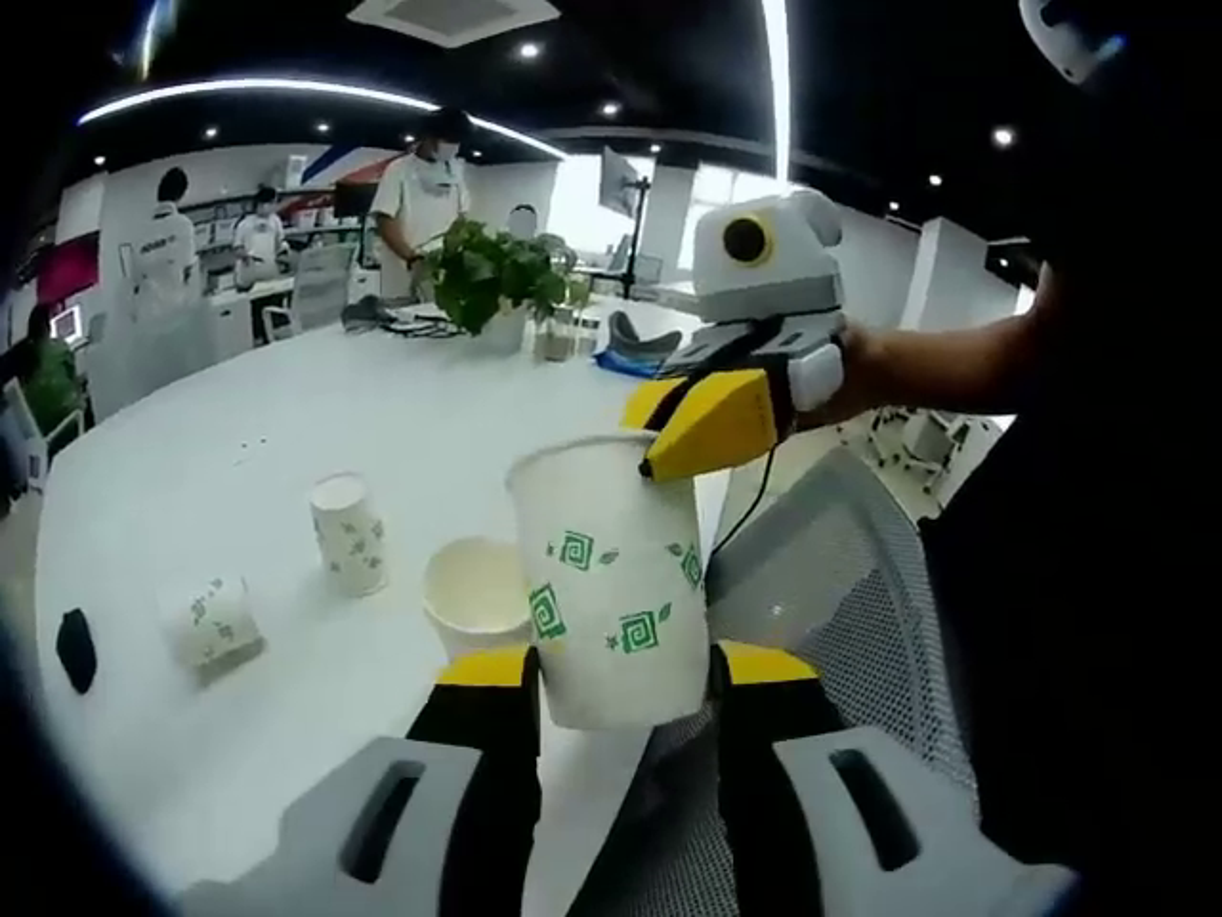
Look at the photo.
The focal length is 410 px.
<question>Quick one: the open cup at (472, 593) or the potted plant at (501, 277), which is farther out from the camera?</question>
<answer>The potted plant</answer>
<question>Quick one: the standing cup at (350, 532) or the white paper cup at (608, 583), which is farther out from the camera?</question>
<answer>The standing cup</answer>
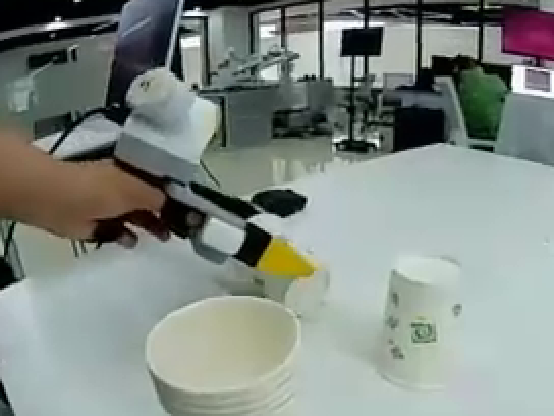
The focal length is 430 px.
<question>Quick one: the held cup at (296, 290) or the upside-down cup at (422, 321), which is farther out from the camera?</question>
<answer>The held cup</answer>
